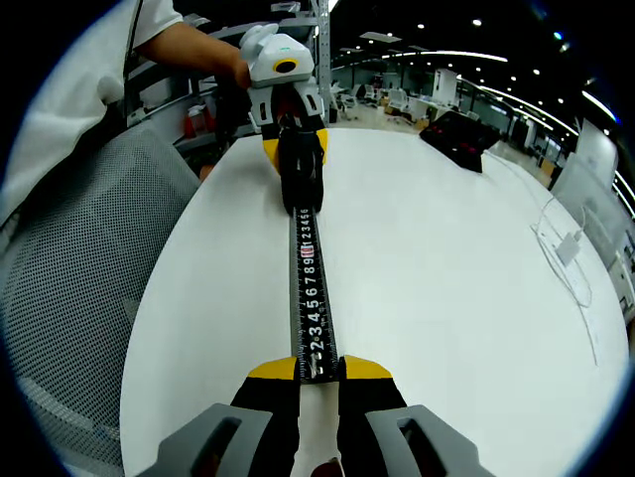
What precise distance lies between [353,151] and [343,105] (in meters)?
4.097

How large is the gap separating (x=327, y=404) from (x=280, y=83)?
338mm

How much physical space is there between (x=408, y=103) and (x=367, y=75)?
191.2cm

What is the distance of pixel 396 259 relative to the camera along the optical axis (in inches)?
7.32

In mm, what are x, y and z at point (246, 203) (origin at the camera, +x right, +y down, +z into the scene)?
(-90, -60, 242)

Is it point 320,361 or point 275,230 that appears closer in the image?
point 320,361

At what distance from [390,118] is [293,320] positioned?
13.830 feet

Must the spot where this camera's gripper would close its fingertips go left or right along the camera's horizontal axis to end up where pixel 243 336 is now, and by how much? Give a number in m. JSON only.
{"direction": "left", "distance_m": 0.060}

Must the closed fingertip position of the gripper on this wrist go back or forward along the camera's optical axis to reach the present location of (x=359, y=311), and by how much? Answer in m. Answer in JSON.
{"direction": "forward", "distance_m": 0.027}

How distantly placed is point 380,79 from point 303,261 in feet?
19.214

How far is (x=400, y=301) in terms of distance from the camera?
0.518 feet

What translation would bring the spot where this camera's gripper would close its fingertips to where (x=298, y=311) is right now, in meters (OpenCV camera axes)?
(-0.019, -0.021, 0.012)

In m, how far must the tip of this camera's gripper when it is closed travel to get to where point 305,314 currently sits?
0.026

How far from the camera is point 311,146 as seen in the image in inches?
7.58

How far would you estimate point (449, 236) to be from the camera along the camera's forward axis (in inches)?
8.24

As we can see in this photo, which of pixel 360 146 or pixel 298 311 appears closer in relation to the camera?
pixel 298 311

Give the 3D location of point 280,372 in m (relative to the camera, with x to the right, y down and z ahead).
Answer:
(-0.018, 0.054, 0.082)

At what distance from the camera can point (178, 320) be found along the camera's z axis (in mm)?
140

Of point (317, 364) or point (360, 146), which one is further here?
point (360, 146)

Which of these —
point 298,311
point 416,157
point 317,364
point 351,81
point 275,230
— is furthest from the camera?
point 351,81

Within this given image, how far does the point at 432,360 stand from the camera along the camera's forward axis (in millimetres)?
124

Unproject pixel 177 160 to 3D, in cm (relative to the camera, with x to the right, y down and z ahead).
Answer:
(-24.5, -15.7, 27.4)

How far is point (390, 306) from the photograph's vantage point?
0.508ft

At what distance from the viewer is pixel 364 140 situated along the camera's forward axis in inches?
16.24

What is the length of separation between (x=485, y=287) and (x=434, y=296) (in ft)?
0.229

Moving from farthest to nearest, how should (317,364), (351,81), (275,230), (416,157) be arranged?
(351,81) → (416,157) → (275,230) → (317,364)

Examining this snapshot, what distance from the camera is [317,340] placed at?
0.122 metres
